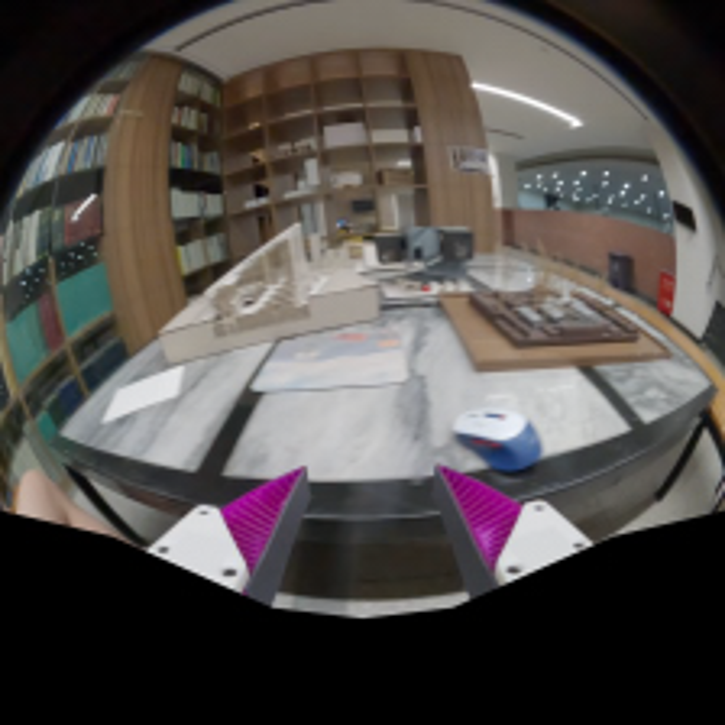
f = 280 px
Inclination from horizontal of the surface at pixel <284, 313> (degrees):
86°
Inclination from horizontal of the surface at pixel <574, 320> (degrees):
2°
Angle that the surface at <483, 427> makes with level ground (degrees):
22°
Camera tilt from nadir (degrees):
62°
